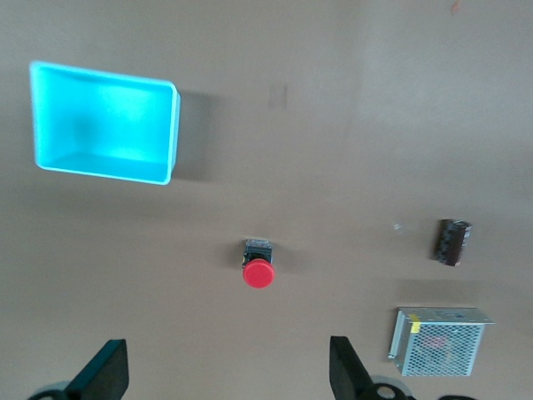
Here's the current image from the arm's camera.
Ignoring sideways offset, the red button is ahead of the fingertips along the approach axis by 25.2cm.
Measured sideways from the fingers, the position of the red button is 1.8cm to the right.
